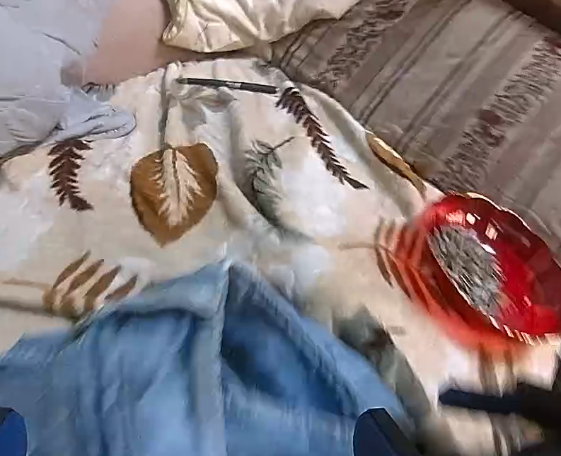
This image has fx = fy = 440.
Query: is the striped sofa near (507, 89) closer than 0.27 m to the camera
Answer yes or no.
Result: No
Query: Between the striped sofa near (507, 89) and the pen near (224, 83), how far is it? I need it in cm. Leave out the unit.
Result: 43.2
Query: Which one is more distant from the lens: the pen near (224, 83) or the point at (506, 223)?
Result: pen near (224, 83)
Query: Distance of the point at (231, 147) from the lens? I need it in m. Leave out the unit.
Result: 0.526
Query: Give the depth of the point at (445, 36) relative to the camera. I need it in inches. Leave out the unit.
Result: 24.1
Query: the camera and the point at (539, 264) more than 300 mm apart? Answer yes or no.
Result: Yes
